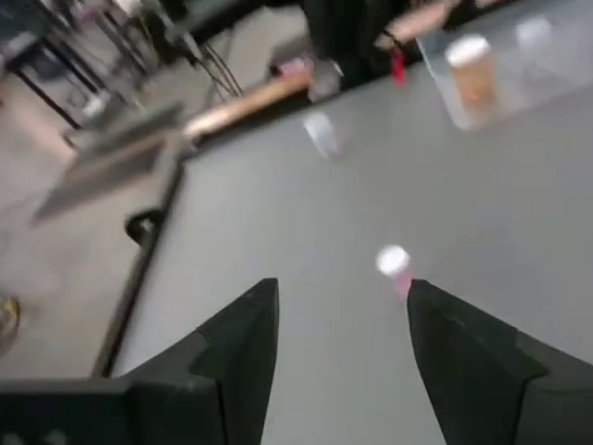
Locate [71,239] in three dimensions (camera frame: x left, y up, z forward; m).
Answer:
(1.578, -0.123, 2.857)

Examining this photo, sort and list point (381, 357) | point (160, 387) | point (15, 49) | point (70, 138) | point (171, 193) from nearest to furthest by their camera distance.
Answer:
point (160, 387), point (381, 357), point (171, 193), point (15, 49), point (70, 138)

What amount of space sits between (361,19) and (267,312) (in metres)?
0.591

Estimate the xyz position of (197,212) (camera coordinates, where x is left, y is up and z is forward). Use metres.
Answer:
(0.160, 0.016, 0.658)

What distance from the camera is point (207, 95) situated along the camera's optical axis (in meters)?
3.272

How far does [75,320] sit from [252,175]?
6.657 ft

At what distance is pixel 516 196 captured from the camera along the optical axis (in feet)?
1.280

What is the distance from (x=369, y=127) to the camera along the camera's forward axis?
0.573 meters

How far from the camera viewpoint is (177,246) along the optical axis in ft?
2.059

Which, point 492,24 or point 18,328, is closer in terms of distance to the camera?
point 492,24

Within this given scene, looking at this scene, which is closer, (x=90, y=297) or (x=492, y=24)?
(x=492, y=24)

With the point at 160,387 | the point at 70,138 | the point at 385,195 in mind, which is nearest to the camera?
the point at 160,387

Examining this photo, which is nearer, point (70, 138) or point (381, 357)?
point (381, 357)

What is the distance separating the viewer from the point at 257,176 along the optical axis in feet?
2.091

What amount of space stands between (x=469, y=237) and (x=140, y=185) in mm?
2782

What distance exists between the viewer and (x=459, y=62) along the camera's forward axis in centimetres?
44.8

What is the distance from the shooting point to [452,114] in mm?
492

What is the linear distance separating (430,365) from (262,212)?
19.46 inches

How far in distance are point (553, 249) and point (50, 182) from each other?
428.6cm

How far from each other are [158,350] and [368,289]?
0.921 feet

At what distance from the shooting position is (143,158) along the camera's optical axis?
10.225 feet

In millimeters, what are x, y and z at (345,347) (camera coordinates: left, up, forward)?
(-47, -119, 384)

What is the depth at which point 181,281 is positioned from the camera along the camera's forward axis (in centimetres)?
57.1
